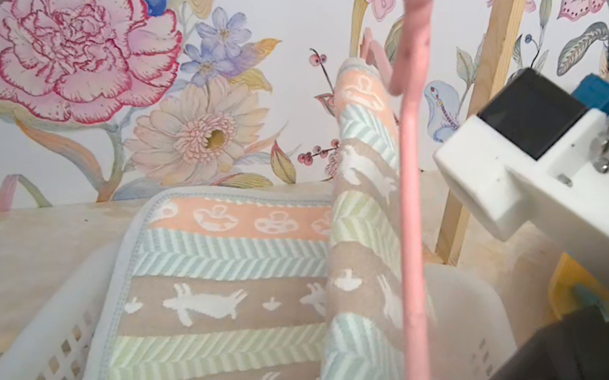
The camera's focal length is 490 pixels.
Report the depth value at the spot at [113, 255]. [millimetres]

About 343 mm from the camera.

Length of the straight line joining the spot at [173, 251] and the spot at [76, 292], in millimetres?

Somewhere around 54 mm.

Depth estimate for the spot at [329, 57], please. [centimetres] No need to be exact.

Maybe 56 cm.

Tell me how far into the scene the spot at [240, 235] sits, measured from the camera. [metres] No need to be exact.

Looks like 0.33 m.

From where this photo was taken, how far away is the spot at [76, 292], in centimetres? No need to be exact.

It's roughly 32 cm from the lens.

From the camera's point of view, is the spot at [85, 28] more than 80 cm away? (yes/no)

no

